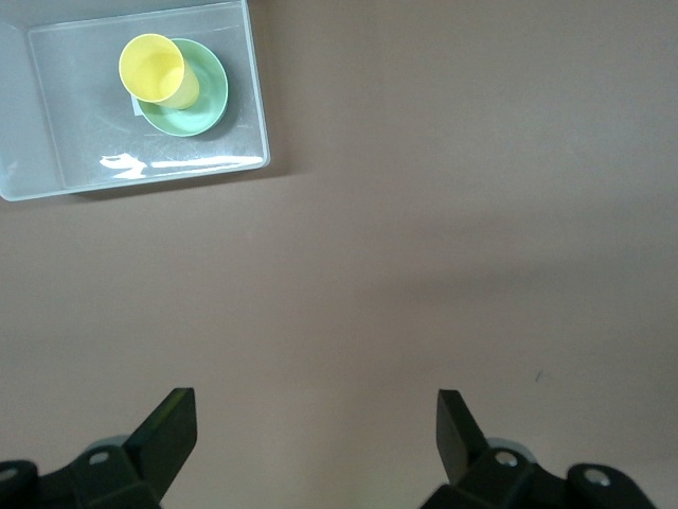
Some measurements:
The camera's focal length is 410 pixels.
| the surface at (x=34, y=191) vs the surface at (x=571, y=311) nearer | the surface at (x=34, y=191) |
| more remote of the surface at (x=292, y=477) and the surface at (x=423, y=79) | the surface at (x=292, y=477) |
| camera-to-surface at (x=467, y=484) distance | 9 cm |
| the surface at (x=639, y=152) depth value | 59 cm |
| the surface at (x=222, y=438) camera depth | 64 cm |
